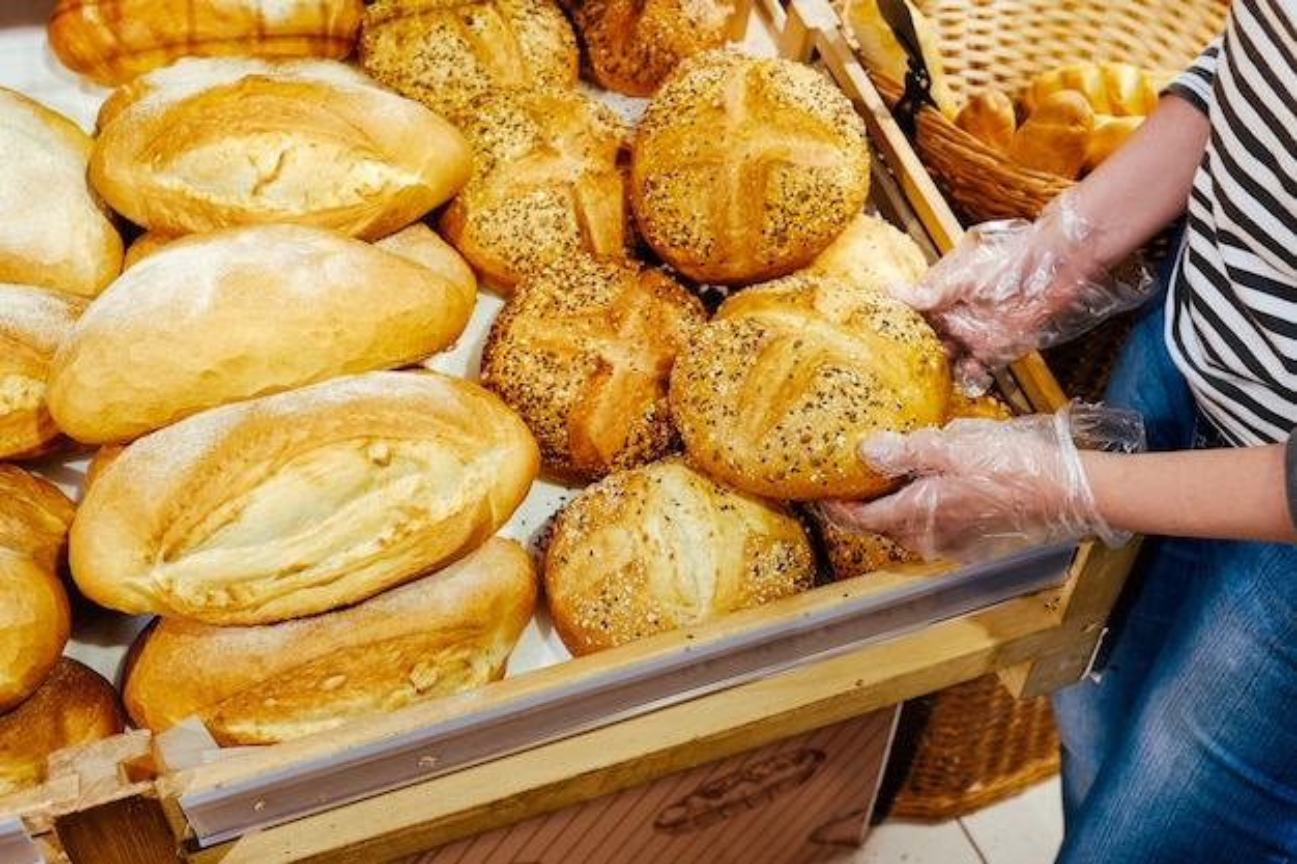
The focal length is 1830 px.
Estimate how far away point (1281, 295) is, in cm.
100.5
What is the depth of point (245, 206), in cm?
112.4
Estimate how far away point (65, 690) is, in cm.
100.6
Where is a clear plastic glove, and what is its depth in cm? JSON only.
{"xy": [991, 485], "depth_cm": 106.3}
